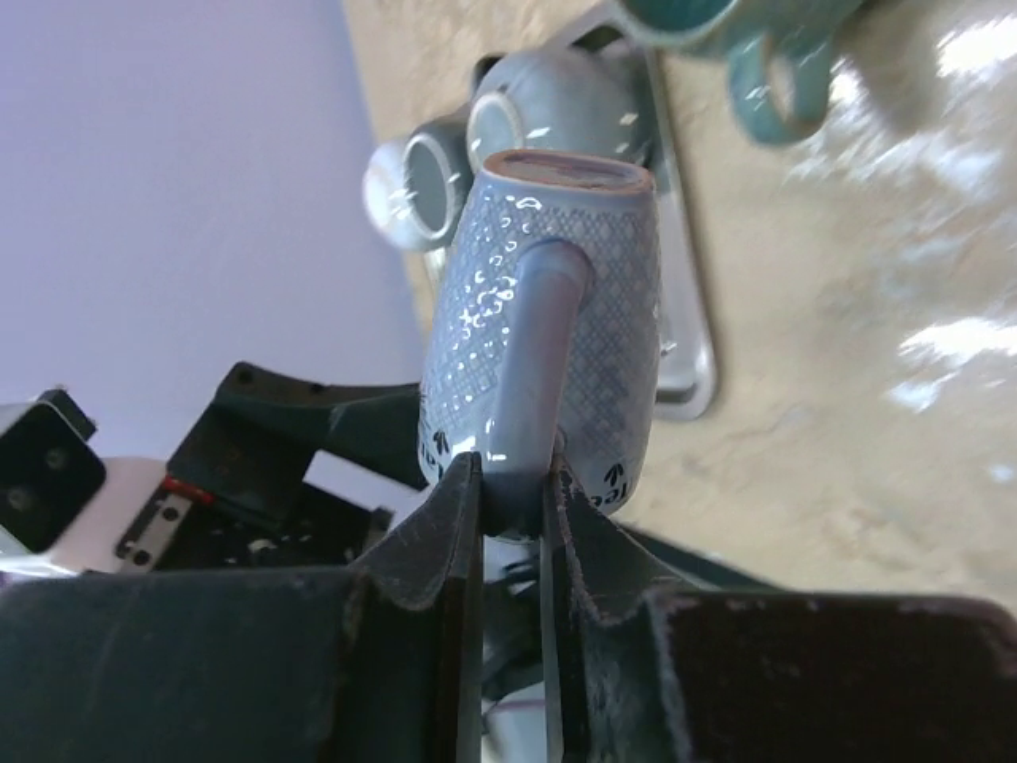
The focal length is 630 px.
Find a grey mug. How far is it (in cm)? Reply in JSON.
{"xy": [545, 334], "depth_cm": 13.0}
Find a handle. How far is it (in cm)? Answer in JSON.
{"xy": [556, 271], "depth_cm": 13.5}
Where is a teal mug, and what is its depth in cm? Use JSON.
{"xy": [750, 32], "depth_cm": 23.1}
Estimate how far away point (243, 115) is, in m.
0.64
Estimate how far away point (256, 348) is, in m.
0.68
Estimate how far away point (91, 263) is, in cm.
58.7
